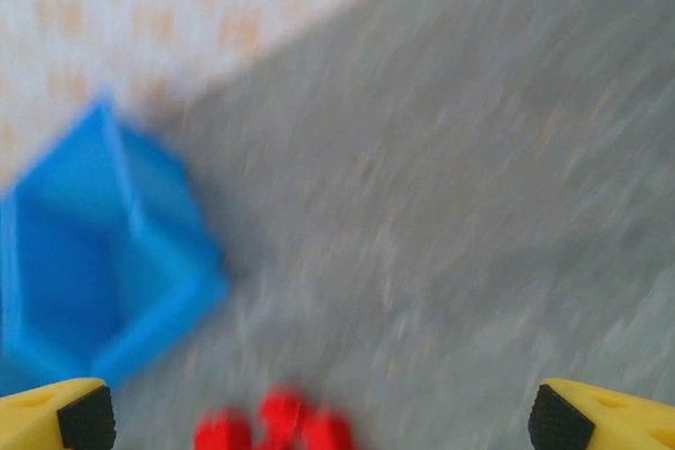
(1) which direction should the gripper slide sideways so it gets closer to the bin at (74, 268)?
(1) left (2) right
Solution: 1
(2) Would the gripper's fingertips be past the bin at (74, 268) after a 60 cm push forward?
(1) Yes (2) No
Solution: 1
